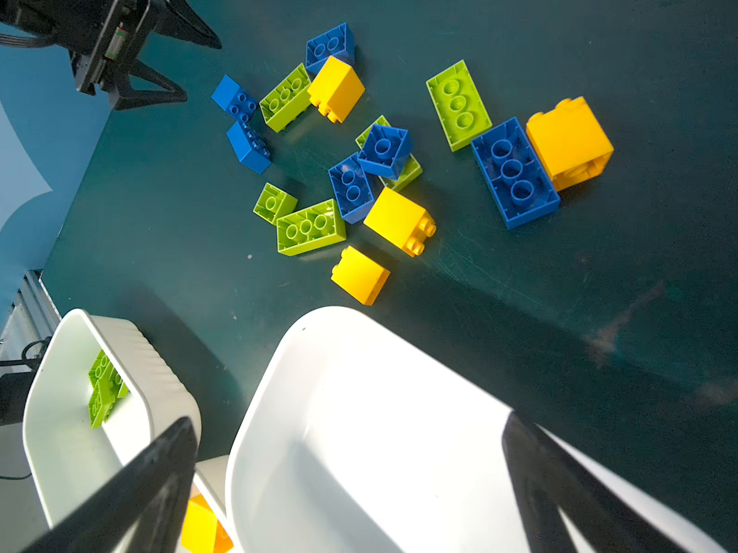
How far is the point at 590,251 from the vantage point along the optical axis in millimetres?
208

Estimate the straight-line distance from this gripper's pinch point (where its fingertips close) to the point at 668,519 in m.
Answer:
0.131

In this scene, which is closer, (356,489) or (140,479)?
(140,479)

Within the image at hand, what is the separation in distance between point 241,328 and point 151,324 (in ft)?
0.533

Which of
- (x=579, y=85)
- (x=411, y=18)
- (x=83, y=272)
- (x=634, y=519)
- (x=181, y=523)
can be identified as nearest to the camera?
(x=634, y=519)

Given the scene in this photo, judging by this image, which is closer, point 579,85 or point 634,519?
point 634,519

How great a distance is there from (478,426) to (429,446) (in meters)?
0.036

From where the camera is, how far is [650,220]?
198mm

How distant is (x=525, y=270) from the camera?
221 millimetres

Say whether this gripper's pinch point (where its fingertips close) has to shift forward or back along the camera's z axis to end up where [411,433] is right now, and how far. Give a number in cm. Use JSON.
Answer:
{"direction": "forward", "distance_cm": 13.5}

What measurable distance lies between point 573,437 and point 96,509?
0.226 m

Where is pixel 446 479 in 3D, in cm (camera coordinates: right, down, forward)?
(5.0, 12.5, 22.0)

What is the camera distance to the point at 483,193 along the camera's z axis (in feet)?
0.784

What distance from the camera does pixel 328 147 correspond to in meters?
0.308

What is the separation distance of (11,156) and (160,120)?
30.3 centimetres

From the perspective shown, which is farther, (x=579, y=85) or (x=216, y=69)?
(x=216, y=69)

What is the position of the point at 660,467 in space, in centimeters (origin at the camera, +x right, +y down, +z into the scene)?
(15.2, 9.3, 18.3)

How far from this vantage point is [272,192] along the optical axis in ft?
1.003

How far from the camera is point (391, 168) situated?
0.233m

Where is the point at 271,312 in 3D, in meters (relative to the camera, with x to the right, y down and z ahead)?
(-0.098, 0.033, 0.305)

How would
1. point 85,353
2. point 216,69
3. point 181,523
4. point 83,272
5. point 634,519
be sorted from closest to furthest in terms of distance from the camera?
1. point 634,519
2. point 181,523
3. point 85,353
4. point 216,69
5. point 83,272

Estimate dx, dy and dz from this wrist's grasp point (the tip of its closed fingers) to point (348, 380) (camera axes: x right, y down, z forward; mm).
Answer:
(-8, 34, 159)

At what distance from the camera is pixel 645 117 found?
206 millimetres

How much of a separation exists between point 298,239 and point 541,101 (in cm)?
21.7

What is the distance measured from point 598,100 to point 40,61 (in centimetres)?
78.6

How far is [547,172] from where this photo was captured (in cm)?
20.0

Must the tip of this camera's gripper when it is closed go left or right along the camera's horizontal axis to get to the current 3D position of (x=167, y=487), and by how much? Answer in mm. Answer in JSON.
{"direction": "left", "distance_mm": 44}
